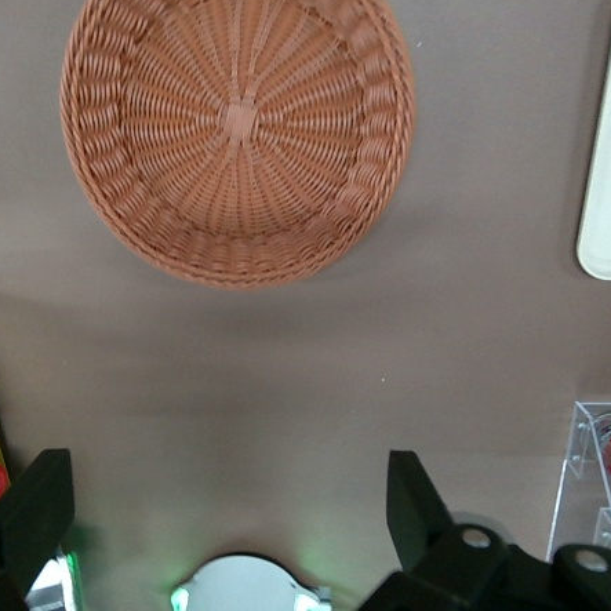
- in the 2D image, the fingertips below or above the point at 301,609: above
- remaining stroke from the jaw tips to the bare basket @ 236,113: 350 mm
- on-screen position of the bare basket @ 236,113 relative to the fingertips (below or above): above
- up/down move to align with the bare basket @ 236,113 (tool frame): 153 mm up
